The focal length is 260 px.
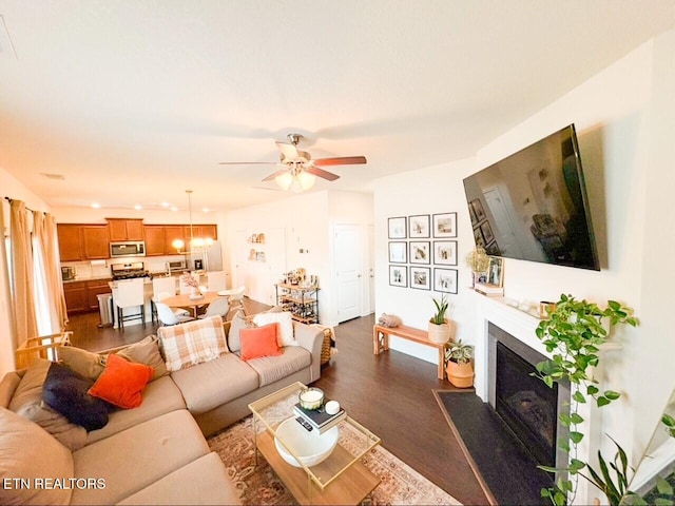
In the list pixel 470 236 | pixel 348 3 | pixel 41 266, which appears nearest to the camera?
pixel 348 3

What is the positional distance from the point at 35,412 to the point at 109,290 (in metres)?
6.32

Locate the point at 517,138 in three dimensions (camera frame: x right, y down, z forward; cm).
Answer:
(151, -96, 216)

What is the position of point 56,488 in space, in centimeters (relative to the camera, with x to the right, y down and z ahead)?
(-139, 117, 127)

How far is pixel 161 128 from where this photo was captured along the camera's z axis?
2.02 metres

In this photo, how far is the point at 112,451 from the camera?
5.24 feet

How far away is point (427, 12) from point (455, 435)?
2.85 m

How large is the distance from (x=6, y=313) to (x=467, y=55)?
14.4 ft

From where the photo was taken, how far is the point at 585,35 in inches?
47.1

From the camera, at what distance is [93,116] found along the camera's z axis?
1.82 metres

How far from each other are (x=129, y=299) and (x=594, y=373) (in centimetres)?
647

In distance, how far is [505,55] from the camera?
1312 mm

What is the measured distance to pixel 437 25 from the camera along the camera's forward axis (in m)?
1.12

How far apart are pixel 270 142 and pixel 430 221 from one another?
223 centimetres

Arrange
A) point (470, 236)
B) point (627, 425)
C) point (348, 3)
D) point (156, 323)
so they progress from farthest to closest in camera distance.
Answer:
point (156, 323)
point (470, 236)
point (627, 425)
point (348, 3)

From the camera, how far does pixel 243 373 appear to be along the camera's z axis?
2480 mm

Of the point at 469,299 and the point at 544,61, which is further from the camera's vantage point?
the point at 469,299

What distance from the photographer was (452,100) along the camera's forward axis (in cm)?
173

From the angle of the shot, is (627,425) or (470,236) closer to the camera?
(627,425)

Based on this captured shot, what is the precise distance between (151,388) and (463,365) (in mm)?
3111

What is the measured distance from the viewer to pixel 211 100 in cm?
166

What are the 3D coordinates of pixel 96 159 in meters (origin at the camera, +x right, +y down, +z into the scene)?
(-2.56, -0.99, 2.73)

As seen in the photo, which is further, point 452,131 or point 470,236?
point 470,236
